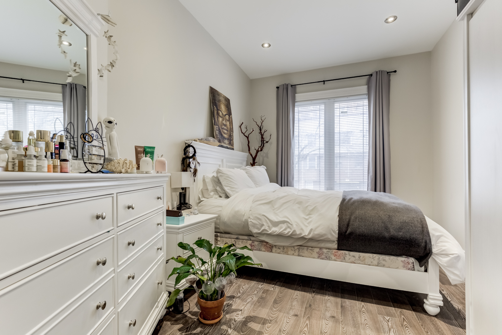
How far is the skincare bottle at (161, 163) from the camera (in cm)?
183.1
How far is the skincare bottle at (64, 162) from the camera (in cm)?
91.2
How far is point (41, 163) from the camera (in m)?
0.802
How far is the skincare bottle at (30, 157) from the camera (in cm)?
76.7
